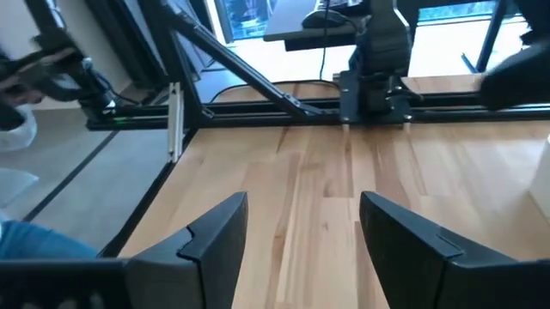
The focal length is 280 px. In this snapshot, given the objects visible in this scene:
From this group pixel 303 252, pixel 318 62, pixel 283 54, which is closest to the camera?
pixel 303 252

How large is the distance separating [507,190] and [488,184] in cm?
2.2

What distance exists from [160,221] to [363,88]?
0.396 meters

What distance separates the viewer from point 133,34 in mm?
2463

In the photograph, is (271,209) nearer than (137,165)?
Yes

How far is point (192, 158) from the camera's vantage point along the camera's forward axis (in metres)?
0.522

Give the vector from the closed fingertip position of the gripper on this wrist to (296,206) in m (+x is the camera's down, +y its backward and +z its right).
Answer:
(0.056, -0.293, 0.012)

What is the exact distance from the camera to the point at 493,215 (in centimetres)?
34.7

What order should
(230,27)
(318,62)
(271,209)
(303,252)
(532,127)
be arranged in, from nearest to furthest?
(303,252) < (271,209) < (532,127) < (318,62) < (230,27)

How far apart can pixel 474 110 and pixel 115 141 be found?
240.6 centimetres

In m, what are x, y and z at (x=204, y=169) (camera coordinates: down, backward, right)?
(0.026, -0.493, -0.135)

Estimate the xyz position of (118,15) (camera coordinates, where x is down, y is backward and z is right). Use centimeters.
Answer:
(-119.7, -235.4, -138.7)

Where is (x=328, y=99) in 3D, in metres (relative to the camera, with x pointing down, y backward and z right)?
(-0.117, -0.585, 0.102)

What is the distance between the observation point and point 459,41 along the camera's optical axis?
104.14 inches

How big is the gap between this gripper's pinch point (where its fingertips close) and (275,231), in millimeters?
278

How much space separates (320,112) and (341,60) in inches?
11.63

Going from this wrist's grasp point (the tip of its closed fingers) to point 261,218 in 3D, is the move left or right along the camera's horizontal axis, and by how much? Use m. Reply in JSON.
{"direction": "left", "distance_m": 0.037}

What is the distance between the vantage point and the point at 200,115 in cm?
57.5

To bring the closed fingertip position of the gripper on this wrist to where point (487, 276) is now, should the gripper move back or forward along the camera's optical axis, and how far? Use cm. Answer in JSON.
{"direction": "back", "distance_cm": 6.1}

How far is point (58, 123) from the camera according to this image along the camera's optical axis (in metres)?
2.647

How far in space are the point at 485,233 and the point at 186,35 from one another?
20.58 inches

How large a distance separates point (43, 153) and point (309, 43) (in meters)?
2.504

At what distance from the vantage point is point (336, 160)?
46.4 centimetres

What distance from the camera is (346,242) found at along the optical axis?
1.139ft

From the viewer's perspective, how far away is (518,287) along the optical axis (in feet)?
0.142

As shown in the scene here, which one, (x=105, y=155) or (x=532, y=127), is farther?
(x=105, y=155)

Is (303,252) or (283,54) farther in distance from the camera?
(283,54)
